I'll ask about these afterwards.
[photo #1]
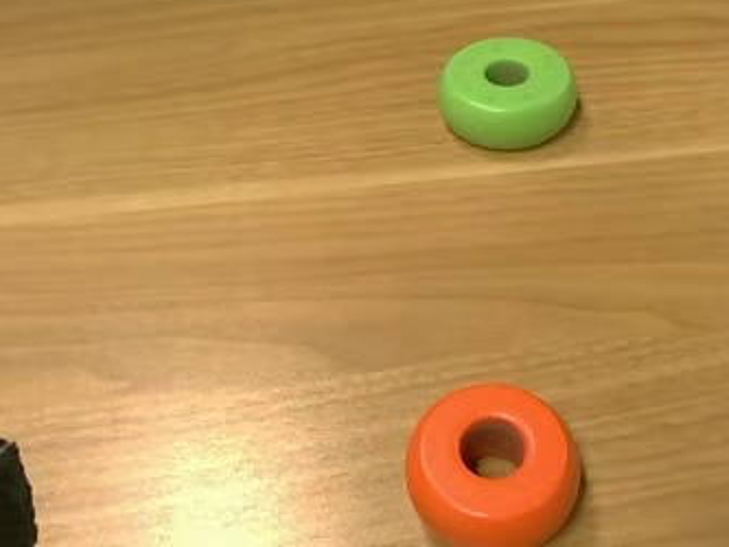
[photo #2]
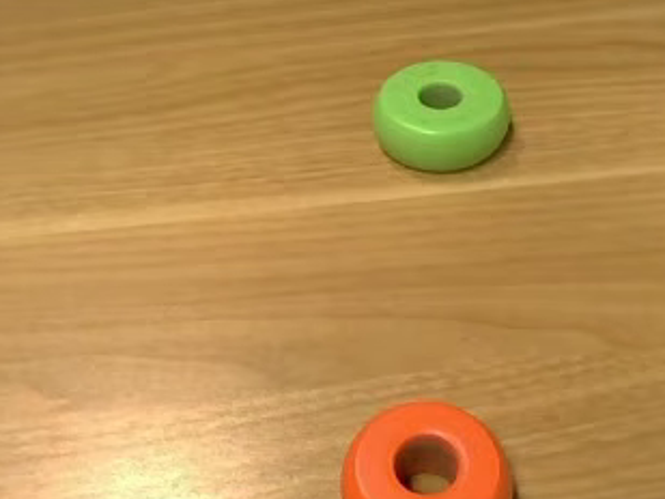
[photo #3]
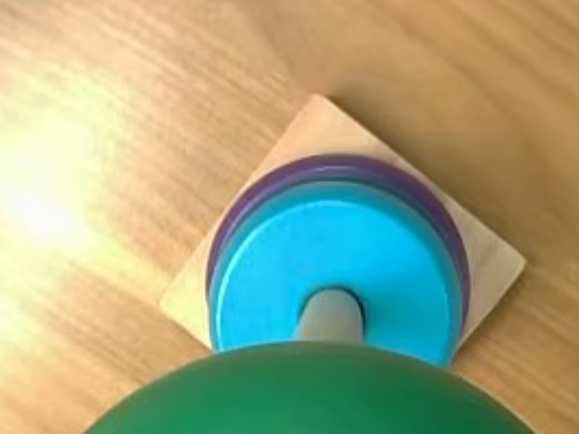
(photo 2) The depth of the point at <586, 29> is thirty-eight centimetres.
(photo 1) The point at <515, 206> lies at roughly twenty-nine centimetres from the camera.
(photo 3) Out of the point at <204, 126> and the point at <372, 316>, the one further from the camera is the point at <204, 126>.
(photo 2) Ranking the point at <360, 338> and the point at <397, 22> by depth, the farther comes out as the point at <397, 22>.
